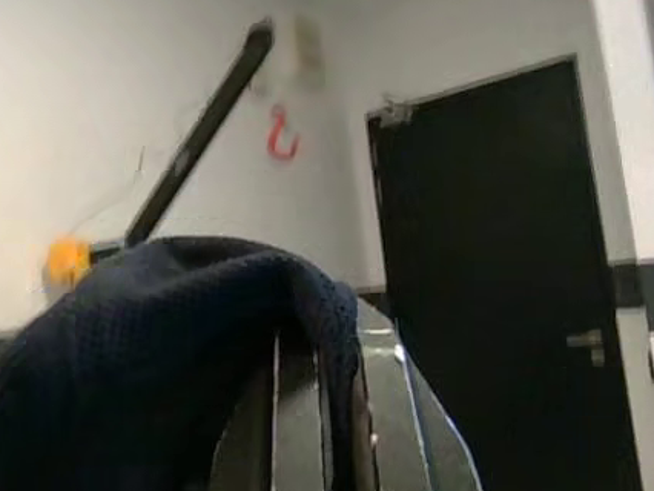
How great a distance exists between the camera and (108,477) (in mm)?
88

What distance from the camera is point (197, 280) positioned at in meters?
0.089

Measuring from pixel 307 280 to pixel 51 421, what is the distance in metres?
0.040

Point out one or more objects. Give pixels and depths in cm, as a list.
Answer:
- dark navy garment (88, 413): 8.5 cm

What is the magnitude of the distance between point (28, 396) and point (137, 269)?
26mm

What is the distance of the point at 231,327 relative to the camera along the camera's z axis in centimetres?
8.8

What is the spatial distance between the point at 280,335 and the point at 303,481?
0.074 ft

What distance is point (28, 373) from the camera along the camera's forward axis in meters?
0.083

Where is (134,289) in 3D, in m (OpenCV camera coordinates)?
(-0.029, 0.007, 0.092)

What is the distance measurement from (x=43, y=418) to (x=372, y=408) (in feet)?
0.148

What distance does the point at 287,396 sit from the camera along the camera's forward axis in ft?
0.245

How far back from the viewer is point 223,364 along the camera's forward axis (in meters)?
0.090

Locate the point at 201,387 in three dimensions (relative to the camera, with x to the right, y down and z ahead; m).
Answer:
(-0.018, 0.021, 0.090)

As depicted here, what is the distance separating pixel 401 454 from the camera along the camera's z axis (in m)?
0.068

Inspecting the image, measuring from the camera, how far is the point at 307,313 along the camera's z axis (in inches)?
3.27
